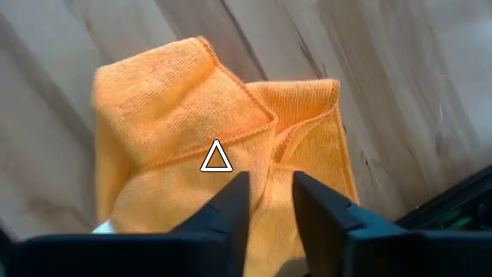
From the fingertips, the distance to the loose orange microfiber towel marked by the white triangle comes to 6 cm.
